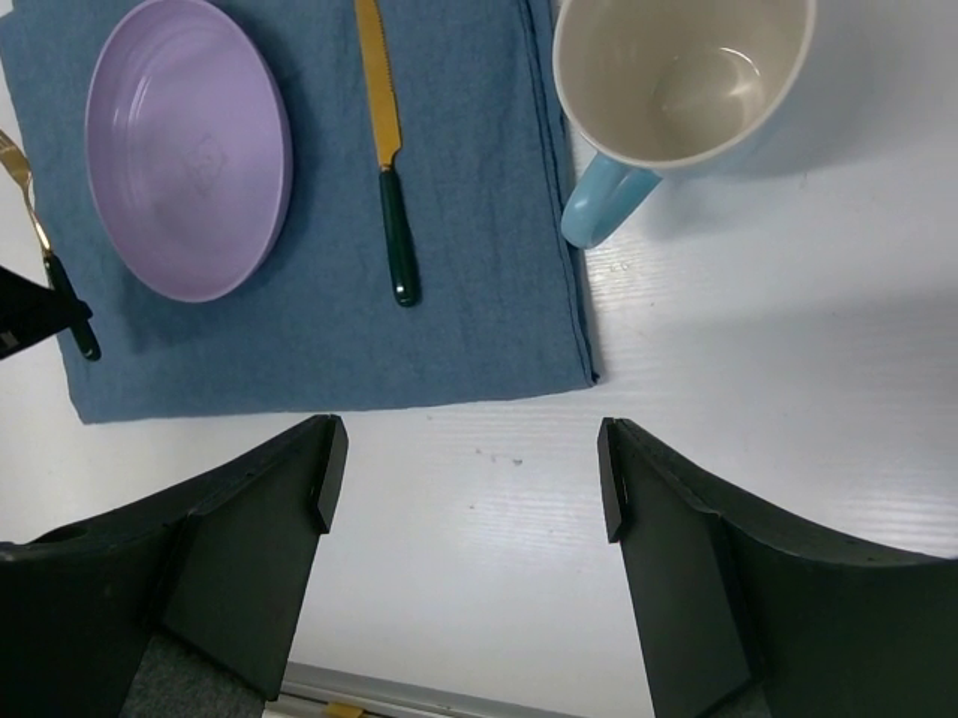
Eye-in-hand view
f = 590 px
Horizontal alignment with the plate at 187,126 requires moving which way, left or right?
Left.
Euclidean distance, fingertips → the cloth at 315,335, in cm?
27.6 centimetres.
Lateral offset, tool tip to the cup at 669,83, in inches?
Right: 3.4 inches.
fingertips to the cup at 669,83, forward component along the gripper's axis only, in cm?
19.1 centimetres.
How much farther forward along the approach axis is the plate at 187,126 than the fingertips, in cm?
31.0 centimetres.
